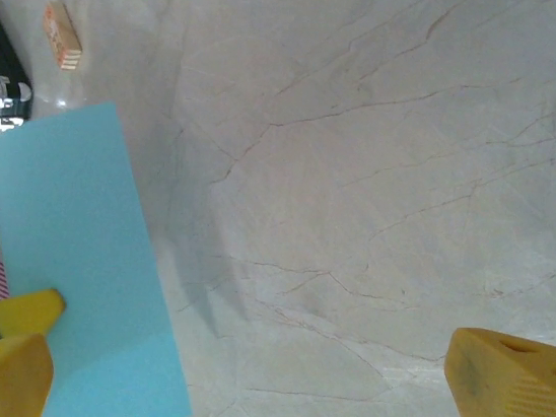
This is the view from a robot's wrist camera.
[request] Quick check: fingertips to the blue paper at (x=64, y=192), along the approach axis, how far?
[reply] ~14.8 cm
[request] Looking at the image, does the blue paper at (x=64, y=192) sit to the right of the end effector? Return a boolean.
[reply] False
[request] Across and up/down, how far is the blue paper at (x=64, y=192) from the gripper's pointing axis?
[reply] 10.8 cm left, then 2.7 cm down
